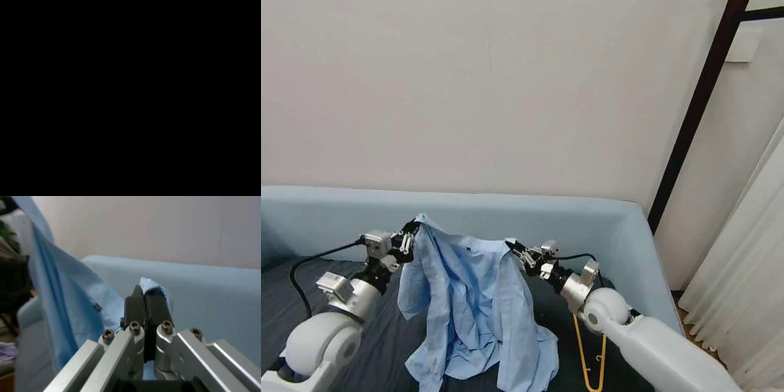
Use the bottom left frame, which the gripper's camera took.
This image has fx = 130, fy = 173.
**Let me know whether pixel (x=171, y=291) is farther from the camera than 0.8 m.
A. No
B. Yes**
A.

